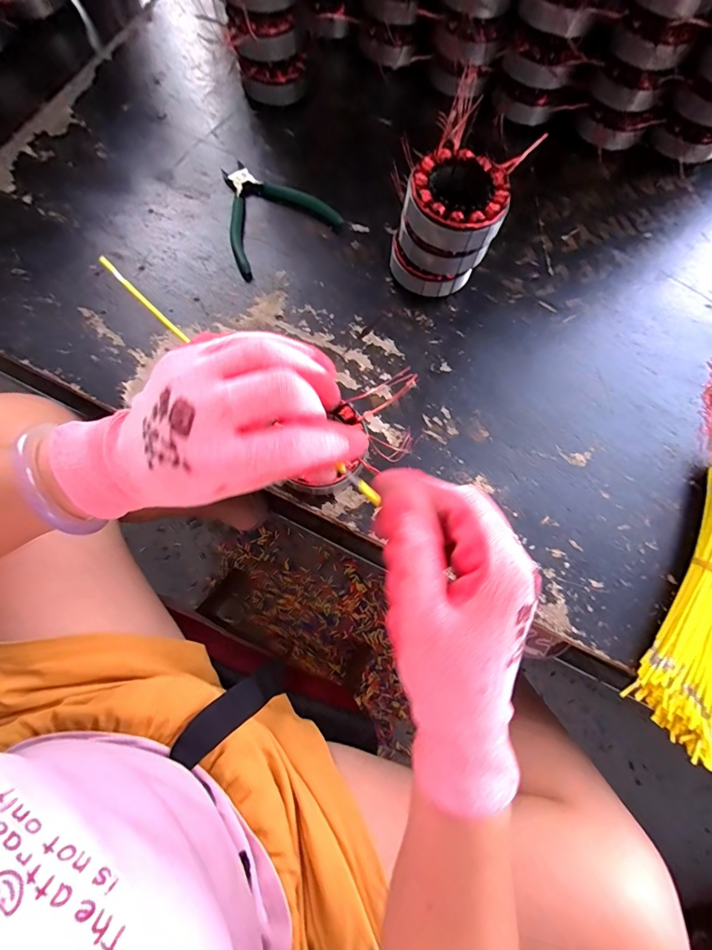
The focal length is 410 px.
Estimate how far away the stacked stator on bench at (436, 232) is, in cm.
40.2
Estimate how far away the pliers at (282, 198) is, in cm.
46.7
